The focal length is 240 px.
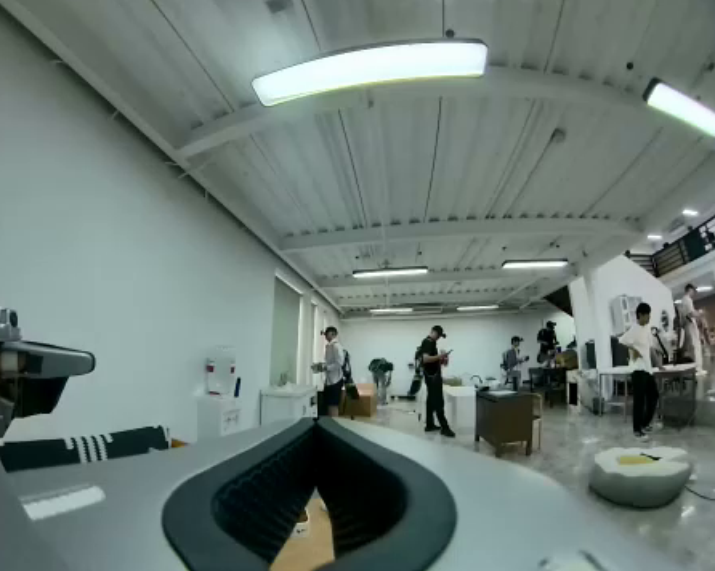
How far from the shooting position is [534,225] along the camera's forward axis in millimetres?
2877

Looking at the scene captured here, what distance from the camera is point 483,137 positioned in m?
1.81

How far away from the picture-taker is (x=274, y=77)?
38.55 inches

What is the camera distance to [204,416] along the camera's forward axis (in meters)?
1.64

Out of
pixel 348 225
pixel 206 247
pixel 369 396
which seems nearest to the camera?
pixel 206 247

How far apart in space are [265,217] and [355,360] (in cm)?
413.8

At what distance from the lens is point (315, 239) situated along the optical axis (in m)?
3.22

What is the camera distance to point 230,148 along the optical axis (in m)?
1.76

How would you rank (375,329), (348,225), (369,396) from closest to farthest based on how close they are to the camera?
1. (348,225)
2. (369,396)
3. (375,329)

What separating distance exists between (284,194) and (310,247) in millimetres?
902

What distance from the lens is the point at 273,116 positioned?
53.08 inches

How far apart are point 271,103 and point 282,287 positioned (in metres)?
3.14

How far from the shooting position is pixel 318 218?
2.96m

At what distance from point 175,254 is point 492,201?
128.88 inches

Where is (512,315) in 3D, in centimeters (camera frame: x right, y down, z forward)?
(368.9, 65.0, 540.5)

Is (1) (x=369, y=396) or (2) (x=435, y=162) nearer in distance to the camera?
(2) (x=435, y=162)

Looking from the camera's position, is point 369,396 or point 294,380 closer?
point 294,380

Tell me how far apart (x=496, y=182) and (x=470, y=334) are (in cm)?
399.4

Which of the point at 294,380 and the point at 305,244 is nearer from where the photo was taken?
the point at 305,244

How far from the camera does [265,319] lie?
10.024 feet

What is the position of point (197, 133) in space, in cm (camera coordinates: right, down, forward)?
(-115.3, -118.1, 143.8)

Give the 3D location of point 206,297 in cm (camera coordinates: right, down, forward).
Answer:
(-139.7, 9.8, 197.6)

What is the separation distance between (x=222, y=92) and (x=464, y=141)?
6.235 feet
